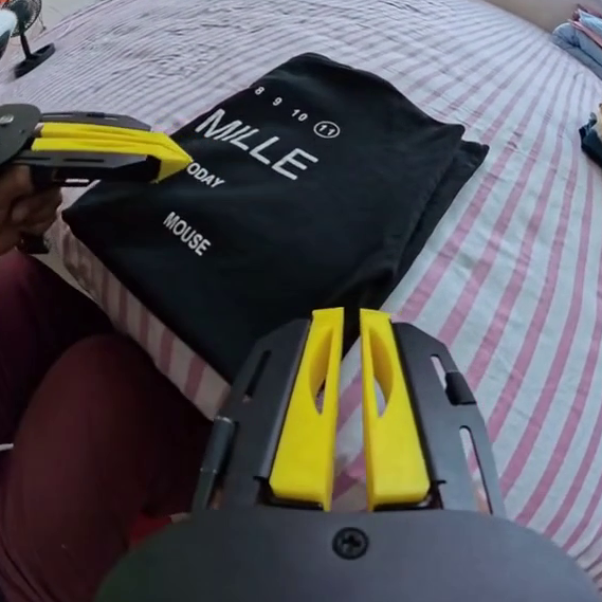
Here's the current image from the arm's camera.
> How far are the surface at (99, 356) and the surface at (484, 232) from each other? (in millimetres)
601 mm
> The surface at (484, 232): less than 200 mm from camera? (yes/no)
no
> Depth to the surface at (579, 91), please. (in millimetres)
698 mm
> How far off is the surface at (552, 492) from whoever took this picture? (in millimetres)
227 mm
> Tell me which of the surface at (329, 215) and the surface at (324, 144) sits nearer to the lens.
the surface at (329, 215)
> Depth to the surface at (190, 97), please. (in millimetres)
551 mm
